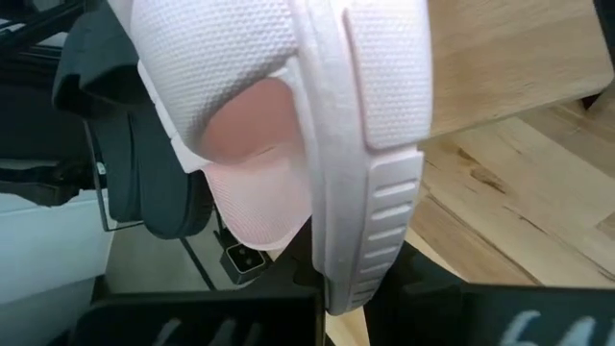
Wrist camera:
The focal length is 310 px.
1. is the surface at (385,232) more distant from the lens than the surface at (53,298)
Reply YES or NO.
NO
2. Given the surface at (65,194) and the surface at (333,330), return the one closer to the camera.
The surface at (333,330)
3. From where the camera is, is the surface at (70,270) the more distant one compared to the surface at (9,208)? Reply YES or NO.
YES
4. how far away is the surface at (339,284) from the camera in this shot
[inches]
About 2.9 inches
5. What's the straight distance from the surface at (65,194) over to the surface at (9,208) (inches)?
About 90.0 inches
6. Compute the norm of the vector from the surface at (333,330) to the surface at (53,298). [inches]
About 141.4 inches
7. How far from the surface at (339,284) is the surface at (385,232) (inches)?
About 0.7 inches
